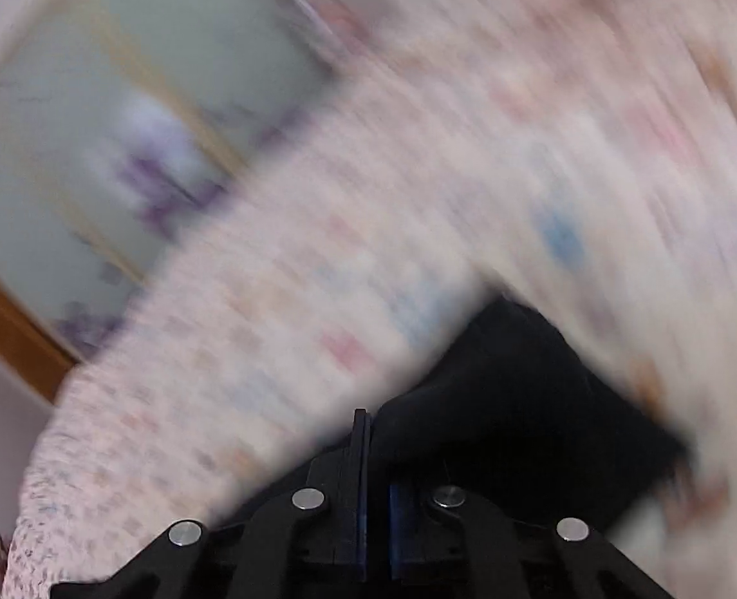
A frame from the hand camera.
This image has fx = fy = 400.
1. The surface at 232,335 or the surface at 515,291, which one's closer? Tell me briefly.
Closer: the surface at 515,291
2. Can you measure the surface at 515,291 to the surface at 227,324? Tell me briefly.
I get 15.2 inches.
3. Between the surface at 578,29 and the surface at 134,463, how far is it? Tell me briefly.
31.1 inches or so.
4. What depth would a depth sensor at the camera report for the surface at 477,203? Tell me briefly.
The camera is 11.3 inches from the surface at 477,203.
5. Depth comparison between the surface at 263,335 and the surface at 227,324: which is farther? Tell me briefly.
I'd go with the surface at 227,324.
6. Tell me which of the surface at 134,463 and the surface at 578,29 is more distant from the lens. Tell me briefly.
The farther one is the surface at 134,463.
